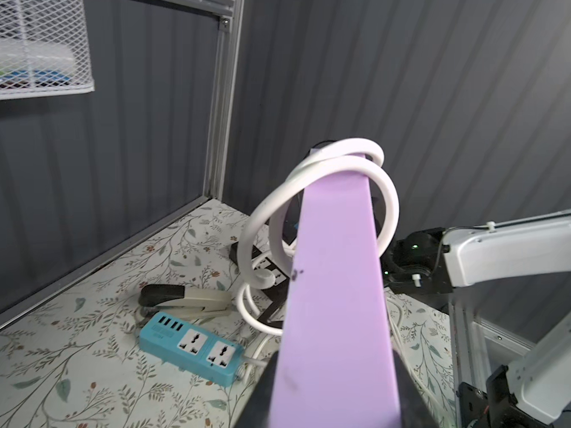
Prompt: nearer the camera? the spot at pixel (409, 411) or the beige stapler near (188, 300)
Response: the spot at pixel (409, 411)

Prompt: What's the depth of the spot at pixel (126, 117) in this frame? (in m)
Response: 0.564 meters

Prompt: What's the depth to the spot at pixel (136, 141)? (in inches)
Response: 23.7 inches

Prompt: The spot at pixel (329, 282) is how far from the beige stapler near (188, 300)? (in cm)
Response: 48.6 centimeters

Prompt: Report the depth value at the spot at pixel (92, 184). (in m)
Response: 0.567 meters

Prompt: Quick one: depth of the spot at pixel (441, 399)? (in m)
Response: 0.504 meters

